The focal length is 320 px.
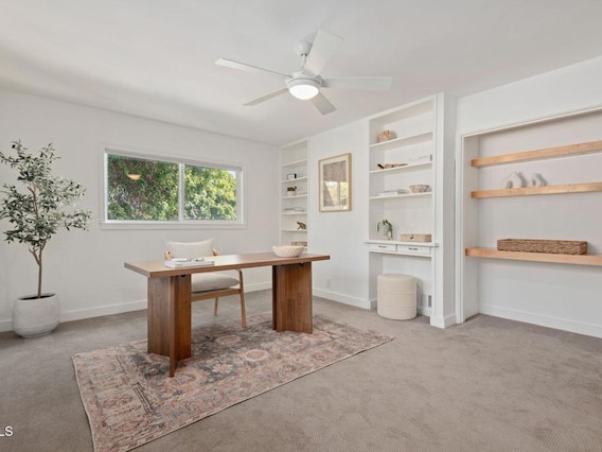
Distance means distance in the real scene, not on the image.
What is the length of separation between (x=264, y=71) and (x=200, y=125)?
2.60 m

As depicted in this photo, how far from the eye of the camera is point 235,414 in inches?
73.2

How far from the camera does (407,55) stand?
8.67 feet

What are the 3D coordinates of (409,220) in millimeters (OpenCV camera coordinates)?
(1387, -75, 4114)

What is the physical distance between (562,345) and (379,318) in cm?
165

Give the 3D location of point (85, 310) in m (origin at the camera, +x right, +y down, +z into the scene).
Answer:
(-2.48, 0.97, 3.78)

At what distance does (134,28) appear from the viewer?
2.30 m

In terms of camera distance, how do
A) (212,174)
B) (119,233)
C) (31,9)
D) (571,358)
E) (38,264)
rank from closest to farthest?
1. (31,9)
2. (571,358)
3. (38,264)
4. (119,233)
5. (212,174)

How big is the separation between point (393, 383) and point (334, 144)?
3.39 metres

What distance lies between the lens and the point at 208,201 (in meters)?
4.97

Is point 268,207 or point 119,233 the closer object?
point 119,233

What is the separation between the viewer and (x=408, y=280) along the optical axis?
144 inches

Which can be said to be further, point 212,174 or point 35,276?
point 212,174

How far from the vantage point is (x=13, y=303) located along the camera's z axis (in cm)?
335

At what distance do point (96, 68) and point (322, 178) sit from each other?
2990 millimetres

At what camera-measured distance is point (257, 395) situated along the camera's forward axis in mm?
2054

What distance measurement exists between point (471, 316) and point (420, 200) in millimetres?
1474

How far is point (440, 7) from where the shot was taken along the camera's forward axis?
205 cm

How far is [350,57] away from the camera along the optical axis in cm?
267

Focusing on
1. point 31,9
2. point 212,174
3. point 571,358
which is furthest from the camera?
point 212,174

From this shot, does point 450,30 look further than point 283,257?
No

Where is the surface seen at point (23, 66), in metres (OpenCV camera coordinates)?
(-2.42, -1.39, 2.88)

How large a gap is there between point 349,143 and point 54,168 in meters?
3.55
